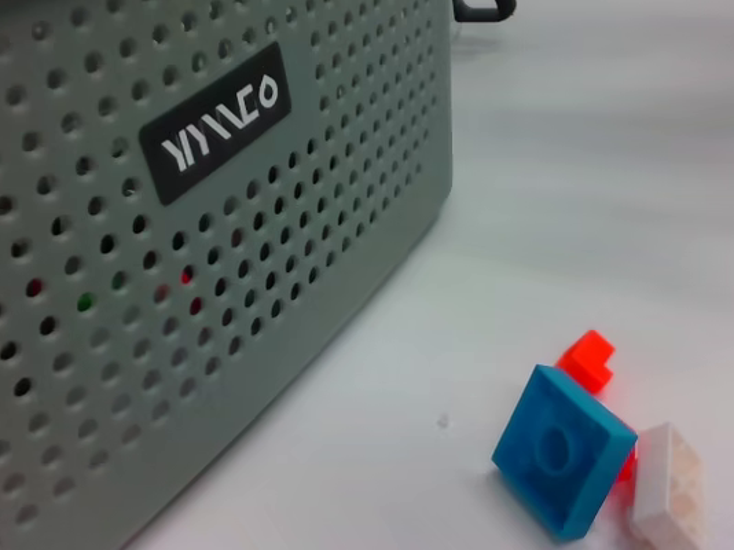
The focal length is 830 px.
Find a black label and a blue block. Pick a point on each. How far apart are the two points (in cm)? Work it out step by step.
Black label: at (204, 131), depth: about 21.7 cm
Blue block: at (564, 447), depth: about 22.0 cm
Offset in the image plane: about 12.5 cm
Depth offset = 22.0 - 21.7 = 0.3 cm
Total distance = sqrt(offset in the image plane^2 + depth offset^2) = sqrt(12.5^2 + 0.3^2) = 12.5 cm
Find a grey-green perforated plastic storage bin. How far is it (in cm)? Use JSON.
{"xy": [103, 299], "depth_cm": 20.1}
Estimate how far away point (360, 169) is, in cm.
28.8
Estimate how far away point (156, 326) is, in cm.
21.6
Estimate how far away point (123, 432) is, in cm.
21.4
